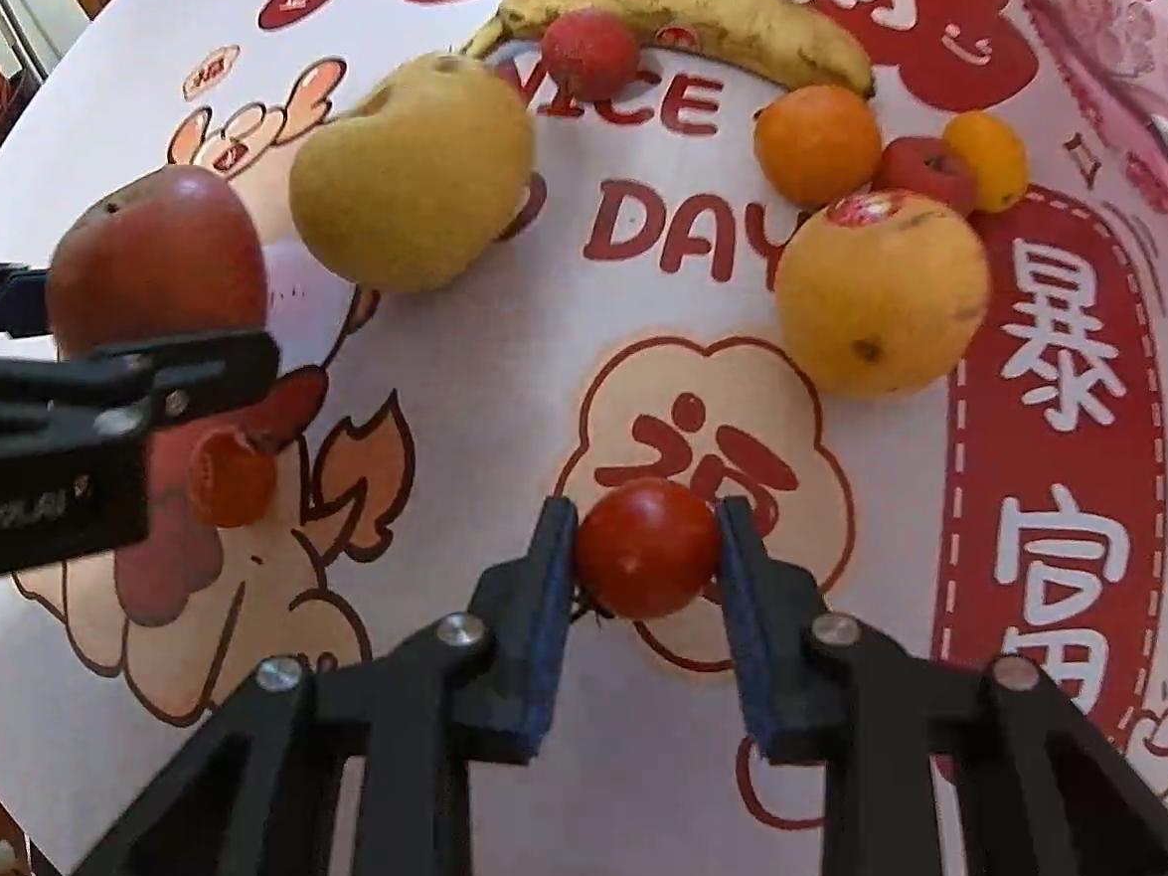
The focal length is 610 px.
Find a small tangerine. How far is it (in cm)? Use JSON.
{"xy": [989, 160], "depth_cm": 16.9}
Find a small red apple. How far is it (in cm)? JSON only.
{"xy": [929, 171], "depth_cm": 16.3}
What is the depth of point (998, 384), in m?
0.17
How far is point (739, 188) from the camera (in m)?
0.19
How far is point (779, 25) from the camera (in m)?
0.19
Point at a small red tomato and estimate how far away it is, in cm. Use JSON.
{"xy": [647, 548], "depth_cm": 10.4}
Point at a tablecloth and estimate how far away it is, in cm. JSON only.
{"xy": [442, 567], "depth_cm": 15.0}
